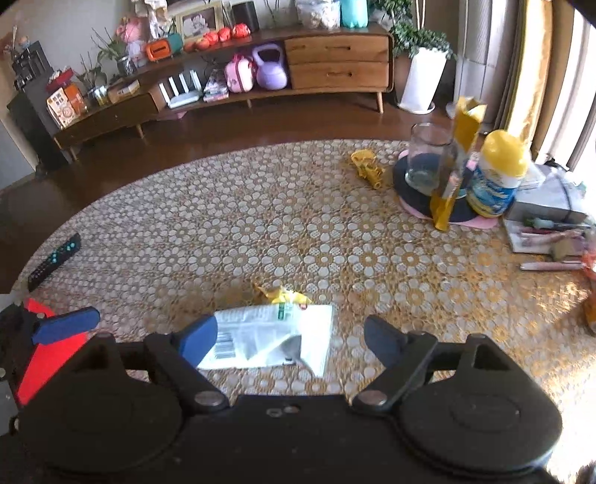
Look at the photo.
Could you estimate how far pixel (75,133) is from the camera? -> 150.6cm.
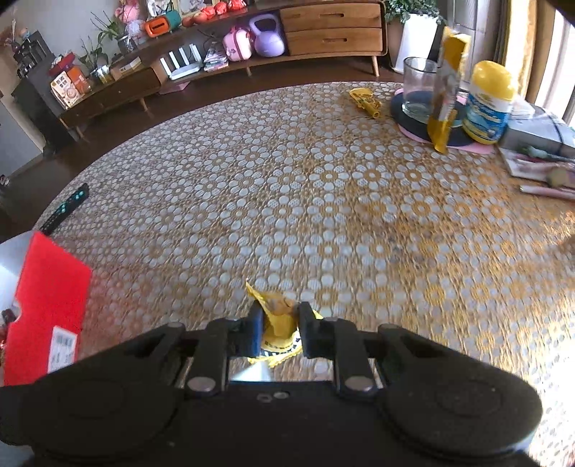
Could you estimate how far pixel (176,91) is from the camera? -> 160.7cm.
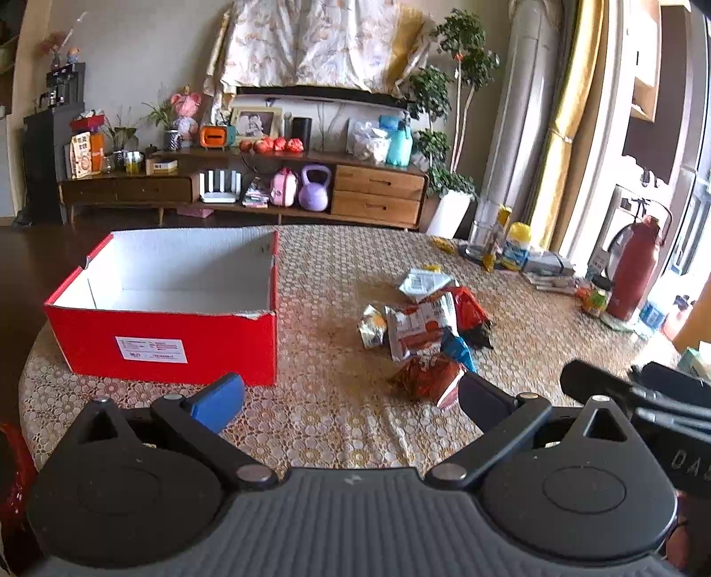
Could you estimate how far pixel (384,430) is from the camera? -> 33.2cm.
